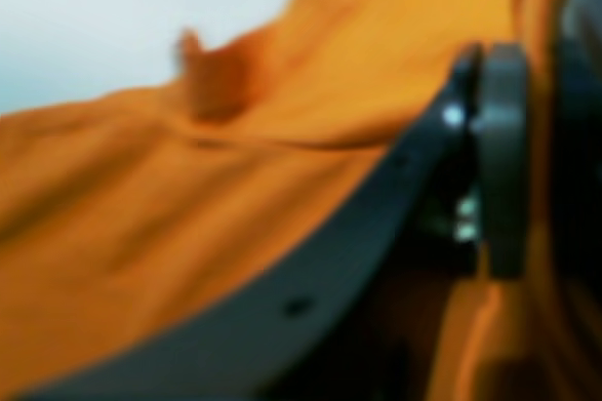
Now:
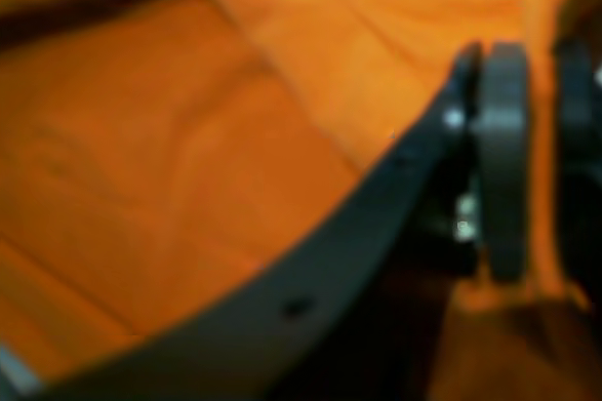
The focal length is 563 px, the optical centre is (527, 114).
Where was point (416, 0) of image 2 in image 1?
hidden
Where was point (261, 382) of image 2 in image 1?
on the gripper
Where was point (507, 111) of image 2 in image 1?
moved
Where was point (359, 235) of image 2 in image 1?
on the gripper
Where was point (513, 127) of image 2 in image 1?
moved
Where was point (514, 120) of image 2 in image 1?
moved
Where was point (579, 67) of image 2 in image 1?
on the gripper
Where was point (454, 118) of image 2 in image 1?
on the gripper
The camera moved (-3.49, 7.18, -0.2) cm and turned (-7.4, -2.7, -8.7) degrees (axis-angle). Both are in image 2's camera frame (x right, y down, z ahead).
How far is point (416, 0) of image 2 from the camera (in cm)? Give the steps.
Same point in image 1: hidden, so can't triangulate
Estimated depth ≈ 17.8 cm
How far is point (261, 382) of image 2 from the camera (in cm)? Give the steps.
Same point in image 1: it moves with the camera, so can't triangulate
Estimated depth ≈ 4.9 cm
